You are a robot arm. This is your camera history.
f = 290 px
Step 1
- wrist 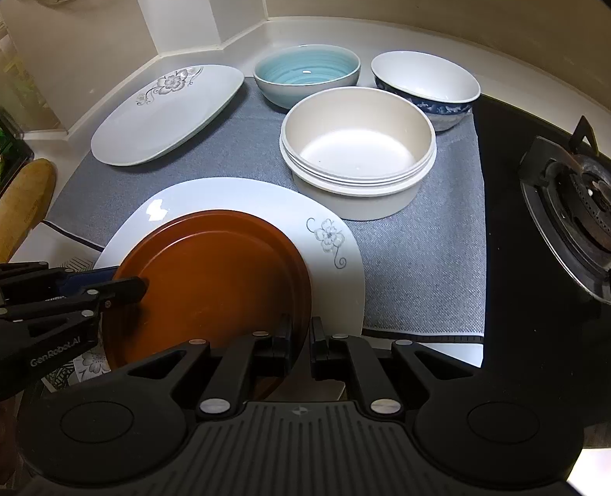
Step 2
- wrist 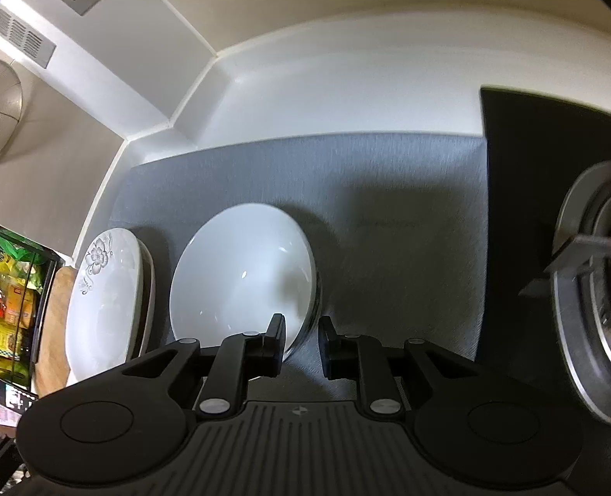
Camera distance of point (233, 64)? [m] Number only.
0.370

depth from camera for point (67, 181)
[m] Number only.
0.332

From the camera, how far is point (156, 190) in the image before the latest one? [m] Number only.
0.273

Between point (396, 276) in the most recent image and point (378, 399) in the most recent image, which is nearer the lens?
point (378, 399) in the most recent image

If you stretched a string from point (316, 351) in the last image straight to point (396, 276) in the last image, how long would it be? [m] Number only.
0.078

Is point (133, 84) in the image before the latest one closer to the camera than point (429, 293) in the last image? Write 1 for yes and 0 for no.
0

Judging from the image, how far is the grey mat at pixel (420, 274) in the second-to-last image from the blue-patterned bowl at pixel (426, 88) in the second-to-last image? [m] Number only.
0.229

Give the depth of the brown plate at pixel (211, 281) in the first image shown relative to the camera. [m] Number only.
0.177

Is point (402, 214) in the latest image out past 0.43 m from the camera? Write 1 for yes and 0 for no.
0

